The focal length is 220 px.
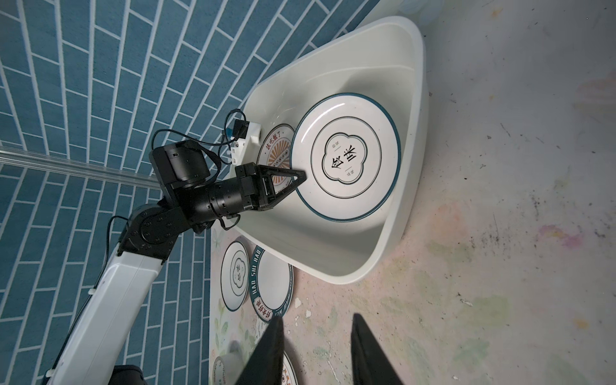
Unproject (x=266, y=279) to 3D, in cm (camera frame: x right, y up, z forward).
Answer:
(-11.1, -17.7, 52.3)

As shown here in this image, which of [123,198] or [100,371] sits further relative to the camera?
[123,198]

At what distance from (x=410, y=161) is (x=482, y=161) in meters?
0.104

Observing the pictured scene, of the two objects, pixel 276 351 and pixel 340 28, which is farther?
pixel 340 28

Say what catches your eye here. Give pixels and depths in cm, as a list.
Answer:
- sunburst plate (278, 146): 54.4 cm

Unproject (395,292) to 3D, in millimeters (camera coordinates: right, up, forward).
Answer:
(115, -120, 304)

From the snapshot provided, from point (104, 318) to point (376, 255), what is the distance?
0.335 m

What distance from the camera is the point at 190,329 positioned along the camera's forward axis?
0.747 m

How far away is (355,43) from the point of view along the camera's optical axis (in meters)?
0.326

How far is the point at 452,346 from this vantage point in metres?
0.248

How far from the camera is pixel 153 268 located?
0.292m

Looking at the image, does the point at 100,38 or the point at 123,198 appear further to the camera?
the point at 123,198

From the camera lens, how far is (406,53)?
0.304 meters

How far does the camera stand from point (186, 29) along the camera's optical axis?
0.411 metres

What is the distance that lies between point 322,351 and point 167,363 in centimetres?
60.3

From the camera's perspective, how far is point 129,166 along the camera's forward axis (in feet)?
2.420

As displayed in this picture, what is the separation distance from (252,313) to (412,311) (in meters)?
0.417

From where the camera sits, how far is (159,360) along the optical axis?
66.5 cm
